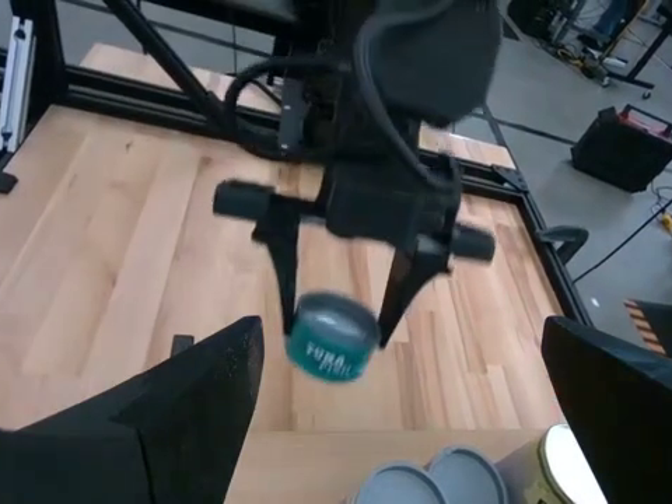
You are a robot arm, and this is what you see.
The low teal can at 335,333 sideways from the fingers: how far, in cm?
3.2cm left

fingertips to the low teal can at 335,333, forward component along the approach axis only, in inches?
6.6in

